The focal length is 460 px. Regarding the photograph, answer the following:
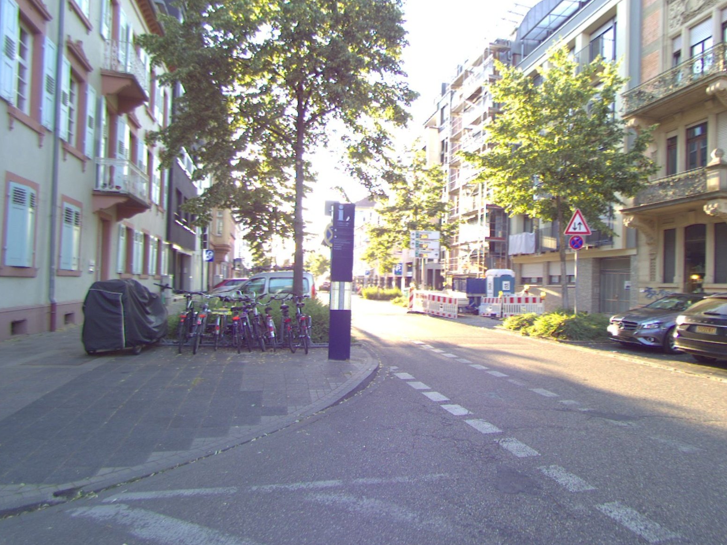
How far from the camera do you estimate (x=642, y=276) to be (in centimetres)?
1833

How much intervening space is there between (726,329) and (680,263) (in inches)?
409

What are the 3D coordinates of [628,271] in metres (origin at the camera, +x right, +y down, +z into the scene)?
(11.48, -0.05, 19.00)

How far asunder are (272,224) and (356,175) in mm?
16410

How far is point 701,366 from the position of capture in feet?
27.9

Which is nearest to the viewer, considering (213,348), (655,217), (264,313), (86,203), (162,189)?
(213,348)

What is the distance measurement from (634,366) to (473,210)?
80.2ft

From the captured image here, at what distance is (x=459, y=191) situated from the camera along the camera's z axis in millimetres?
32616

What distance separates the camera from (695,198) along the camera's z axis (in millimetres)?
15069

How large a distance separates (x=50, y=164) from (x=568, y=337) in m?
13.7

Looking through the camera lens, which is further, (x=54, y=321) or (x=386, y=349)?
(x=54, y=321)

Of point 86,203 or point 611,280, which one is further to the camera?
point 611,280

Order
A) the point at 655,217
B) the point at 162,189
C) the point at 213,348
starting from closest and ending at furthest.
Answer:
1. the point at 213,348
2. the point at 655,217
3. the point at 162,189

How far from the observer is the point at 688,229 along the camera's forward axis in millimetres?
19079

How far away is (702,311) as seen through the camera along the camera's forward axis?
8.45 m

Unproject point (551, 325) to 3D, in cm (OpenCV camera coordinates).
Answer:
(554, 149, 1304)

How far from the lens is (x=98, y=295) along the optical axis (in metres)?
8.01

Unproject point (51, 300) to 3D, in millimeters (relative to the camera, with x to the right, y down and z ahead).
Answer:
(-7221, 634, 11317)

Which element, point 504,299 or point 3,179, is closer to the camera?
point 3,179

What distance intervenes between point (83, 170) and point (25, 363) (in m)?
8.10

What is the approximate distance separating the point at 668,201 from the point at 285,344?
1442 centimetres

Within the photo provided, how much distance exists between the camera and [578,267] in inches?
878

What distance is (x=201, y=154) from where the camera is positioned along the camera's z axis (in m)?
13.3
